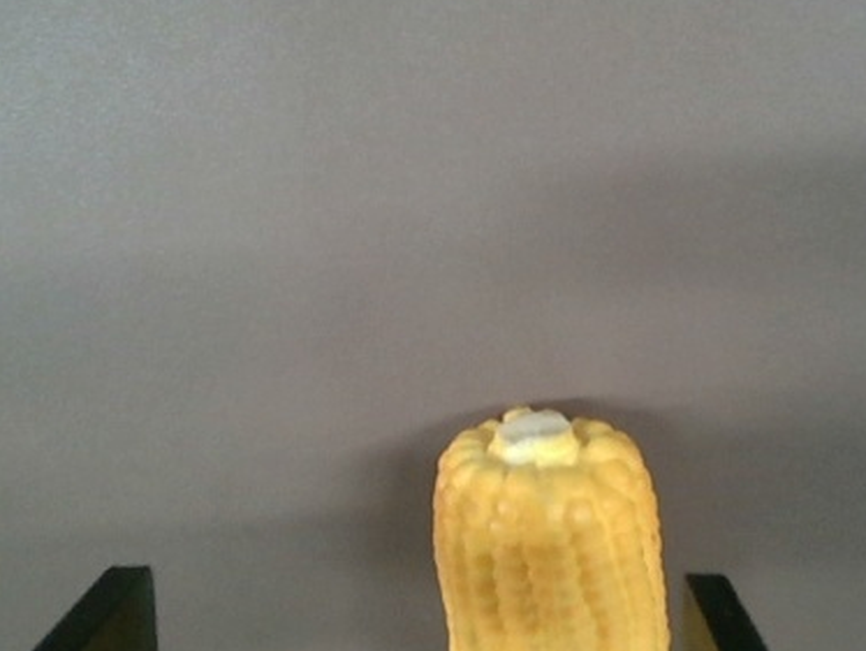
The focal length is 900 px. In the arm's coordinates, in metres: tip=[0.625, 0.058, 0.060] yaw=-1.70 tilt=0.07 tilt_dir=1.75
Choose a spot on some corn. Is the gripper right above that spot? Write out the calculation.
Corn: at (542, 496)
Going straight down, the gripper lands at: (442, 527)
Error right in the image ≈ 0.022 m
Error up in the image ≈ 0.008 m
Image right, in the arm's axes = (cos(yaw), sin(yaw)) = (cos(-1.70), sin(-1.70)) = (-0.129, -0.992)
Image up, in the arm's axes = (-sin(yaw), cos(yaw)) = (0.992, -0.129)
Move = error right × image right + error up × image up = 0.022 × (-0.129, -0.992) + 0.008 × (0.992, -0.129) = (0.005, -0.023) m
New position = tip + move = (0.625, 0.058) + (0.005, -0.023) = (0.630, 0.035) m
Length of the move = √(0.005² + (-0.023)²) = 0.024 m
Lined up (within 0.02 m)? 0.024 ≥ 0.02, so no
